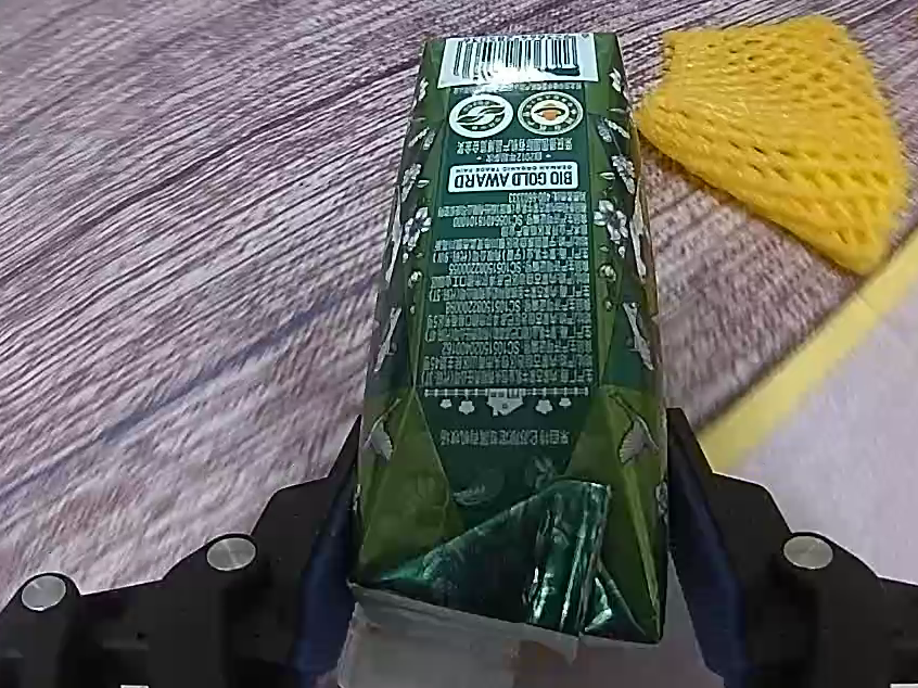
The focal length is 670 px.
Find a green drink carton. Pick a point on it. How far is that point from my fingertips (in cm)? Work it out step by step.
Where the fingertips would meet: at (522, 425), depth ≈ 13.1 cm
Green drink carton: at (520, 311), depth ≈ 10.1 cm
Forward = object depth - fingertip depth = 10.1 - 13.1 = -3.0 cm
Right of the fingertips ≈ 0.0 cm
Down from the fingertips ≈ -2.6 cm
Total distance = √(forward² + right² + down²) = √((-3.0)² + 0.0² + (-2.6)²) = 4.0 cm
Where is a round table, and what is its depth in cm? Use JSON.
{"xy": [85, 203], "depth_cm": 19.0}
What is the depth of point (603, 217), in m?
0.111
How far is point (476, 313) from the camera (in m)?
0.102
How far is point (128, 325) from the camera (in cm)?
16.3
